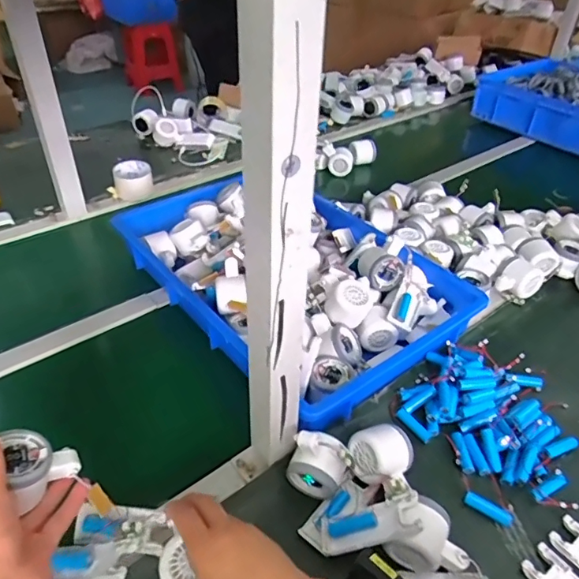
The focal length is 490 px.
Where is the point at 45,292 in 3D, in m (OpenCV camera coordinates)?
(-0.512, 0.006, 1.020)

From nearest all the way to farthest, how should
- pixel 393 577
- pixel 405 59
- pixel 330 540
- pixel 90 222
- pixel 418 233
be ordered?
pixel 393 577 < pixel 330 540 < pixel 418 233 < pixel 90 222 < pixel 405 59

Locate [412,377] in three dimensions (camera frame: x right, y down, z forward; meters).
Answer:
(0.179, 0.128, 0.709)

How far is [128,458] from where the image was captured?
129.8cm

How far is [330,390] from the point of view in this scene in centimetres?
61.2

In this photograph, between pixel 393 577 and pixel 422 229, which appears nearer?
pixel 393 577

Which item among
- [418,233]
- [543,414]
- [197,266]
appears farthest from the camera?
[418,233]

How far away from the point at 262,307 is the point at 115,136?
3.922ft

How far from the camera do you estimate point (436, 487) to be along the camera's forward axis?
568 millimetres

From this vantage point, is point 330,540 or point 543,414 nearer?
point 330,540

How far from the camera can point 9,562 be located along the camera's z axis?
1.129 ft

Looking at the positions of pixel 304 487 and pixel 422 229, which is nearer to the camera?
pixel 304 487

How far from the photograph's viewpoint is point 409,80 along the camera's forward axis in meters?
1.82

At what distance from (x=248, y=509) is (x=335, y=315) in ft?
0.94

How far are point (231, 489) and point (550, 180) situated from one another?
1.21 metres

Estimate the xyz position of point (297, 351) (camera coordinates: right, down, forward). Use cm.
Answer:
(0.8, 6.2, 48.5)

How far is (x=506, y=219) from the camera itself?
97.4 cm

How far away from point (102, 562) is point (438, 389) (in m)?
0.44

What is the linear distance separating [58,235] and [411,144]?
125.4cm

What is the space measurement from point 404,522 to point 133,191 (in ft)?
2.97

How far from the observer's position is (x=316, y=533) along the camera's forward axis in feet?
1.69

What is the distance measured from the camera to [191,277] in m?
0.81

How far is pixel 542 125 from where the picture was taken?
1.42 metres
